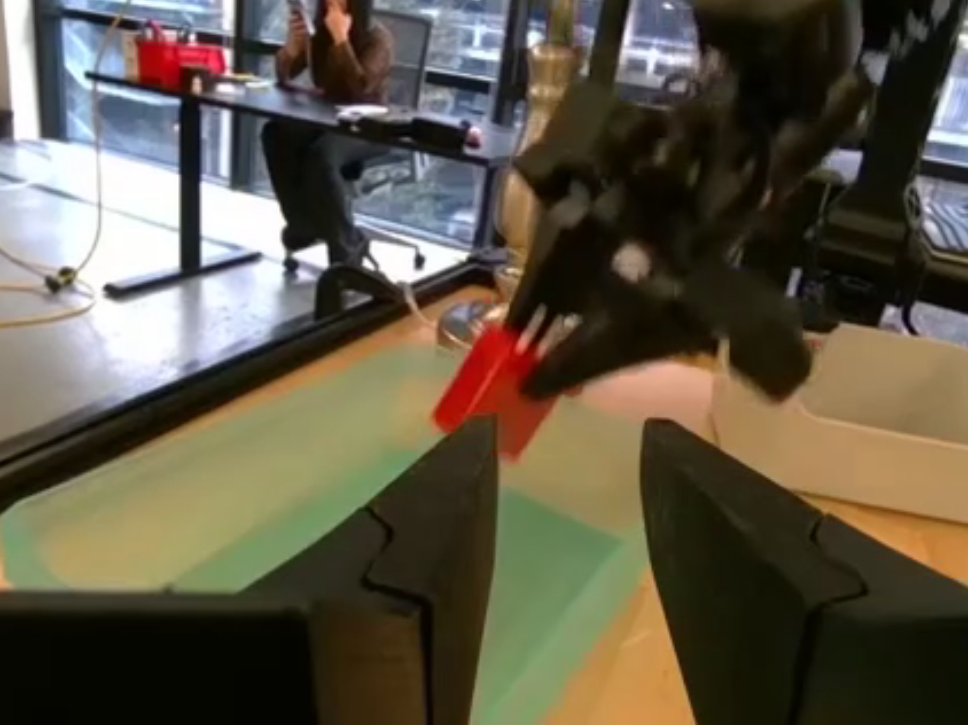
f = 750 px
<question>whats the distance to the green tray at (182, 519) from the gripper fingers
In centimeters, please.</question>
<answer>~30.8 cm</answer>
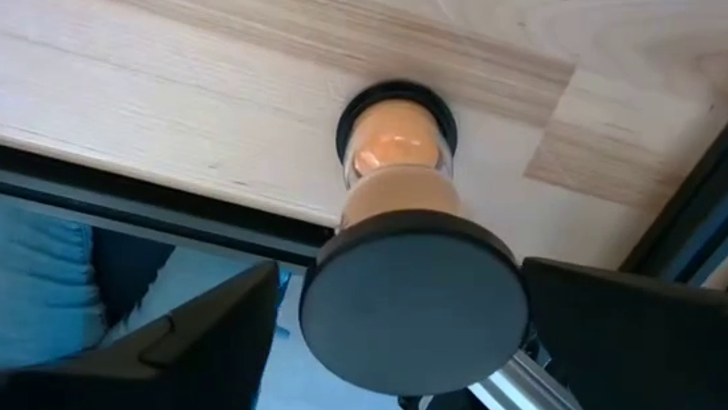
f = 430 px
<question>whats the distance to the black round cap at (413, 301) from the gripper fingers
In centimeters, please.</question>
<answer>~2.7 cm</answer>
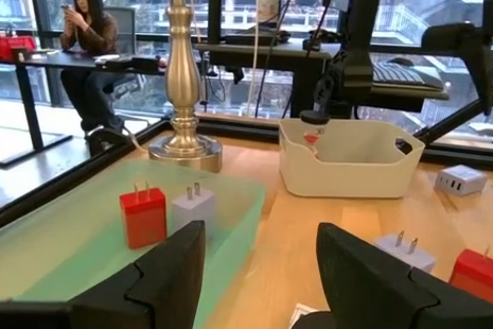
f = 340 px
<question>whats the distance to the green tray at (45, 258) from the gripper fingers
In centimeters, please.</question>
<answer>~31.7 cm</answer>
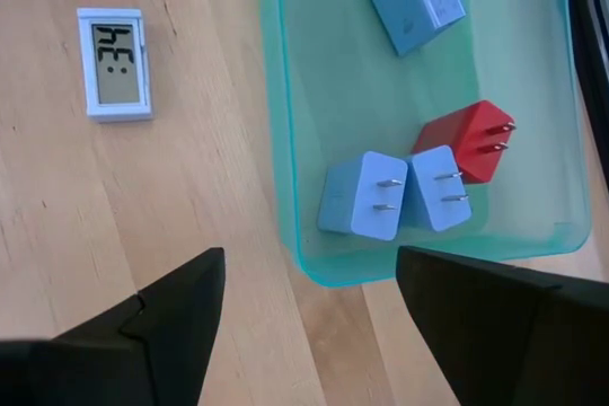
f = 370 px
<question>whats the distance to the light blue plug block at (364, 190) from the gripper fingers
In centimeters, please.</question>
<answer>~9.8 cm</answer>
